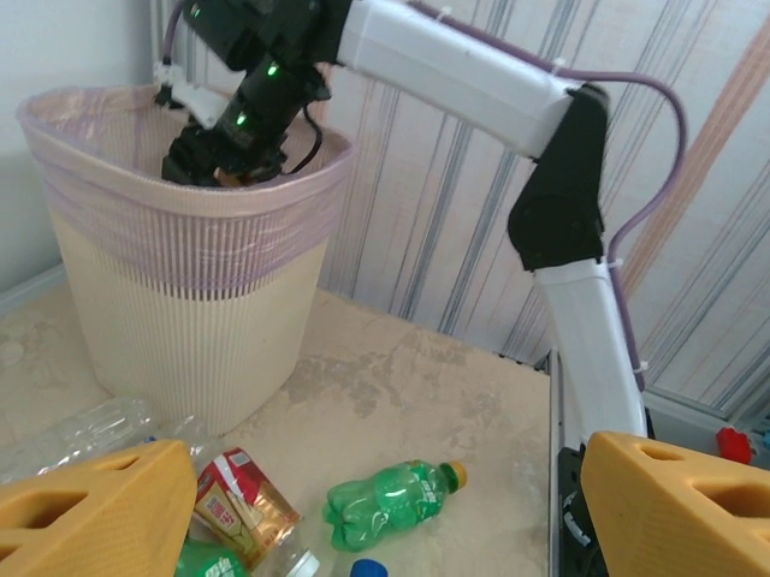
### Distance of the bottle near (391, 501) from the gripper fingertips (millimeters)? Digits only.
379

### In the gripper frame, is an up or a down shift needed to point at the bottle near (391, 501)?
down

